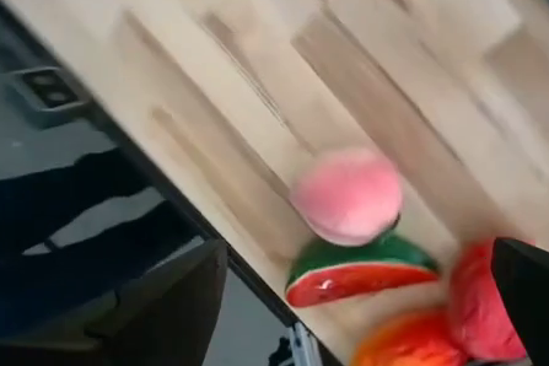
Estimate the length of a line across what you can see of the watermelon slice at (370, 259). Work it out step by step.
Physical span ≈ 12.1 cm
Opposite edges: (289, 277), (422, 249)
Span in pixels = √((422 - 289)² + (277 - 249)²) = 136 px
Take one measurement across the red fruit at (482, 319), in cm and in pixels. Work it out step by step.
Physical span ≈ 8.4 cm
Opposite edges: (463, 251), (494, 360)
Span in pixels = √((494 - 463)² + (360 - 251)²) = 113 px
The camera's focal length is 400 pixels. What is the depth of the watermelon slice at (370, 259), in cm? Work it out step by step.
Distance = focal length · physical span / span in pixels = 400 · 12.1 / 136 = 35.6 cm
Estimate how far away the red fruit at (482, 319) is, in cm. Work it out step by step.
Distance = focal length · physical span / span in pixels = 400 · 8.4 / 113 = 29.7 cm
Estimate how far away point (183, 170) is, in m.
0.376
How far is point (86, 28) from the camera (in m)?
0.345
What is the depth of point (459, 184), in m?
0.313
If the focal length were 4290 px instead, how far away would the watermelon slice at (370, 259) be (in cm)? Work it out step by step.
Distance = focal length · physical span / span in pixels = 4290 · 12.1 / 136 = 381.7 cm
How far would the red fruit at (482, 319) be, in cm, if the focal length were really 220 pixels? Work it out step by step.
Distance = focal length · physical span / span in pixels = 220 · 8.4 / 113 = 16.4 cm
